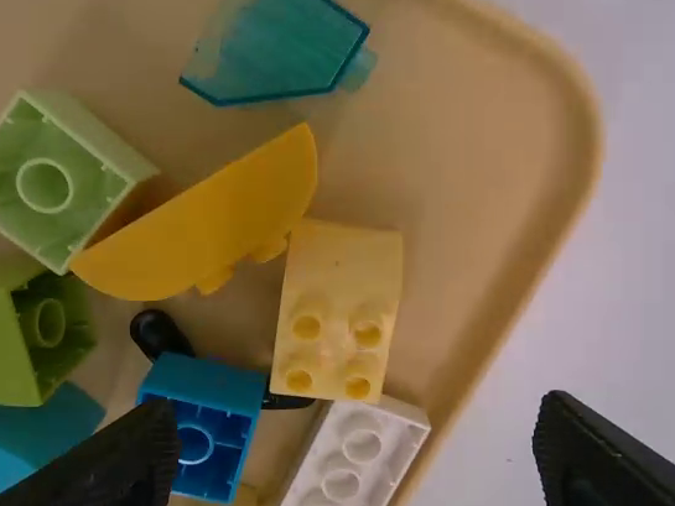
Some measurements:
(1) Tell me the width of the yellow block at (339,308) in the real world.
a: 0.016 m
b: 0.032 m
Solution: b: 0.032 m
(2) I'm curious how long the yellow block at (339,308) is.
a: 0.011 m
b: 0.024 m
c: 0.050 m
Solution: c: 0.050 m
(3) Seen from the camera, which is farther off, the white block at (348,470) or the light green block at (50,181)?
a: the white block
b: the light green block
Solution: a: the white block
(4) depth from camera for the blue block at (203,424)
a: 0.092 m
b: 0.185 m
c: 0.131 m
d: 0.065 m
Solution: c: 0.131 m
